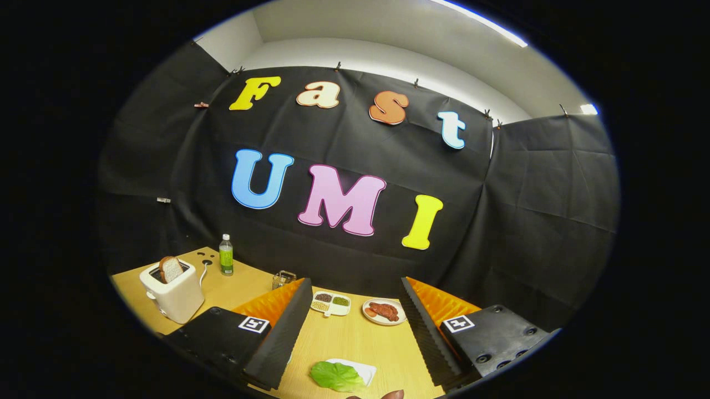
Prompt: Between the bottle at pixel (226, 255) and the spot at pixel (496, 147), which is further from where the shot was taken? Format: JSON
Response: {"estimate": "spot at pixel (496, 147)"}

Prompt: Guess how far the spot at pixel (321, 336) is from the lens. Use cm. Format: JSON
Response: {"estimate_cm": 41.0}

Prompt: Looking at this photo, what's the depth of the meat plate at pixel (384, 311), in cm? Format: JSON
Response: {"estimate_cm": 57.9}

Prompt: How distant is the bottle at pixel (226, 255) from the meat plate at pixel (384, 311), in cm? Format: JSON
Response: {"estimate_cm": 68.1}

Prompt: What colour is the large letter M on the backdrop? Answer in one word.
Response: Pink

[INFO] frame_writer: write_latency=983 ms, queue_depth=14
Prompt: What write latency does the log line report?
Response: The log line reports a write latency of 983 ms.

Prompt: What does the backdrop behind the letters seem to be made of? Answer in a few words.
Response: Dark fabric or cloth

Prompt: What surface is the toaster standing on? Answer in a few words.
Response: A light wooden table

